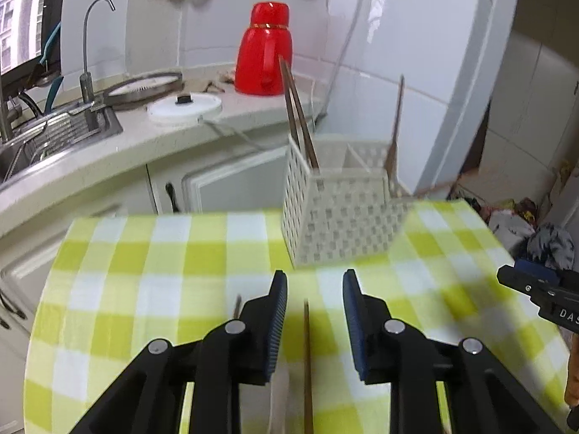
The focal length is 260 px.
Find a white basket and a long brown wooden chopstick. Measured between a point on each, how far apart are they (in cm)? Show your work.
White basket: at (343, 210), depth ~ 27.2 cm
Long brown wooden chopstick: at (282, 62), depth ~ 24.9 cm
Difference across the image ~ 17.6 cm
Depth difference = 27.2 - 24.9 = 2.3 cm
Total distance = sqrt(difference across the image**2 + depth difference**2) = sqrt(17.6**2 + 2.3**2) = 17.7 cm
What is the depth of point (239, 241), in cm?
34.4
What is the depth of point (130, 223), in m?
0.33
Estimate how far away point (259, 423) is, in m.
0.18
